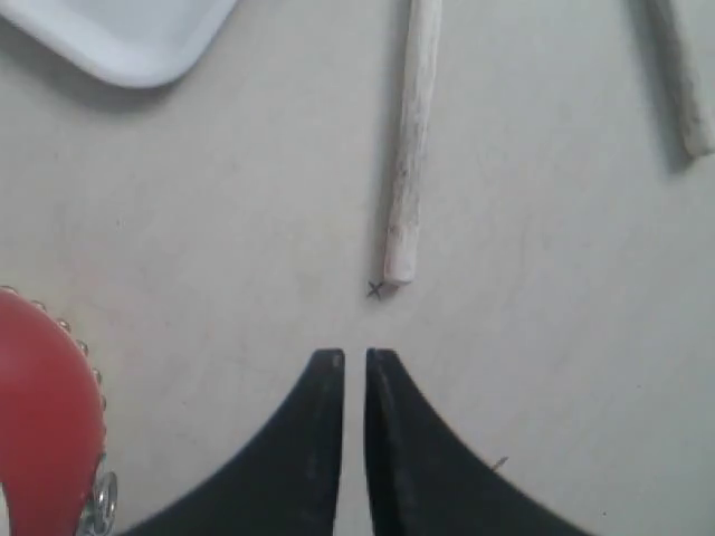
In the wrist view, how should the gripper be shifted to sit in line with the tray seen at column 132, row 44?
a. 9.3 cm to the left; 6.9 cm up
b. 9.3 cm to the left; 6.9 cm down
c. 9.3 cm to the right; 6.9 cm down
d. 9.3 cm to the right; 6.9 cm up

a

Estimate how much forward motion is left before the fingertips come level with the tray.
a. 29.9 cm
b. 14.0 cm

b

